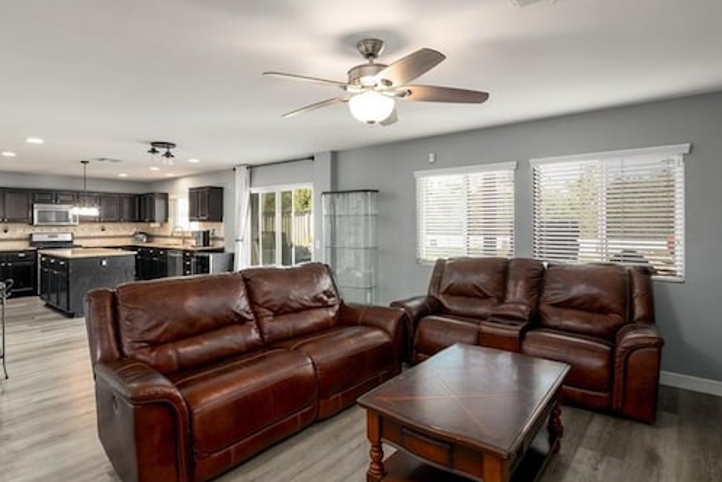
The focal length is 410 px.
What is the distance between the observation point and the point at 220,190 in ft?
26.8

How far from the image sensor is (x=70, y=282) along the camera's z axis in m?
5.91

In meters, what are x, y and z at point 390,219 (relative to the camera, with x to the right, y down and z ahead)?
(0.37, -0.29, 5.62)

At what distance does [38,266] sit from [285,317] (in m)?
6.93

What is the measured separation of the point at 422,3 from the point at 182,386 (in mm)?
2392

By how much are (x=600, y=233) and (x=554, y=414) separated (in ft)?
7.22

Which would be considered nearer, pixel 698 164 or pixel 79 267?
pixel 698 164

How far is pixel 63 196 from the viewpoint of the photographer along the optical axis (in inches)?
336

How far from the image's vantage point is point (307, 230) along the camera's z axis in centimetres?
688

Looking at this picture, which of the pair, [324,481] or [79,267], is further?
[79,267]

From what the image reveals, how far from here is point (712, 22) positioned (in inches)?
91.1

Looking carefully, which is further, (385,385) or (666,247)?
(666,247)

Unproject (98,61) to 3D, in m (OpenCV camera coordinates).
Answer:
(-1.76, -1.20, 2.59)

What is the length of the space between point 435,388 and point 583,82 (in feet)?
8.46

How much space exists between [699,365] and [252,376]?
3750mm

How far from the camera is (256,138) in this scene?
5.15 m

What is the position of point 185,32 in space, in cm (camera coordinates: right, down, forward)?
(-100, -118, 222)

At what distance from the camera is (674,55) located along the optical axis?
2.78m

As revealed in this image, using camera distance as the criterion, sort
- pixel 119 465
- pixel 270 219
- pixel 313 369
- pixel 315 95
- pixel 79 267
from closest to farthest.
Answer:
1. pixel 119 465
2. pixel 313 369
3. pixel 315 95
4. pixel 79 267
5. pixel 270 219

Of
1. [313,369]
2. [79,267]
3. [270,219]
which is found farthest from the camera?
[270,219]

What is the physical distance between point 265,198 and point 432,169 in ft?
11.7

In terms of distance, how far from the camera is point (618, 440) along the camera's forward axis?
9.51ft

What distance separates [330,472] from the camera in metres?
2.45
